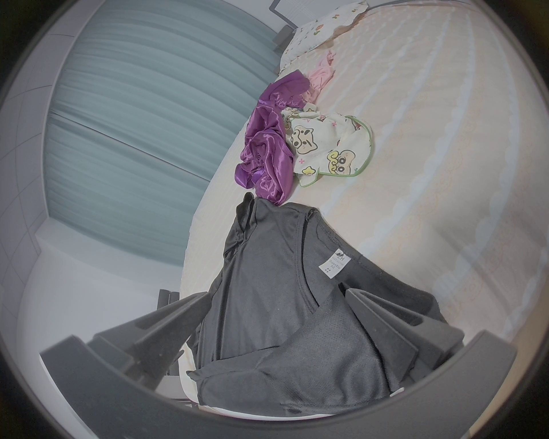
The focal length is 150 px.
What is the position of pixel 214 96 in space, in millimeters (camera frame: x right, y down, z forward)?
(-562, -1159, 1087)

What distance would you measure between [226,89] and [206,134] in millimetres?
478

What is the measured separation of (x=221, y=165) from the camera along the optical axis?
44.67 inches

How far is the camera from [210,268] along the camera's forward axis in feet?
1.526

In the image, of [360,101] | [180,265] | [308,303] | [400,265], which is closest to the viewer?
[400,265]

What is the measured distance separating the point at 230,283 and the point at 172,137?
1.577m

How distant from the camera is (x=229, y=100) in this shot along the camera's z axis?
1.152m

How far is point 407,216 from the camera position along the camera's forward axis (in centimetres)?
11.1

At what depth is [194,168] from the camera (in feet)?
4.700

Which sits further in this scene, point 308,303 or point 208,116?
point 208,116

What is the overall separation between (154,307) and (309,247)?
244.4cm

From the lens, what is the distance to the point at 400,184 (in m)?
0.124

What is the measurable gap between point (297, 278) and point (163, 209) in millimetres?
1990

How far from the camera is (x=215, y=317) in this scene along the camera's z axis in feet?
1.027

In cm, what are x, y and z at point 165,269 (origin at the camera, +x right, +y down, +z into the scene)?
(-173.2, 80.5, 196.7)

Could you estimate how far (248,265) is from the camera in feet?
0.923

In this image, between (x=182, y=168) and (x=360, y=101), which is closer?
(x=360, y=101)

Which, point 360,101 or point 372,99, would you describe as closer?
point 372,99

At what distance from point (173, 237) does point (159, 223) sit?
291 millimetres

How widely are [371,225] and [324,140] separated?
0.141 meters

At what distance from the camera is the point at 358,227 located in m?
0.150

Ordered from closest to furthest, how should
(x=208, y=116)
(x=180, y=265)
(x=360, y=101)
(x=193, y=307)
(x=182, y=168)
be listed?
1. (x=193, y=307)
2. (x=360, y=101)
3. (x=208, y=116)
4. (x=182, y=168)
5. (x=180, y=265)

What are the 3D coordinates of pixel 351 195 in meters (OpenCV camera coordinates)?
(0.096, -0.029, 0.169)
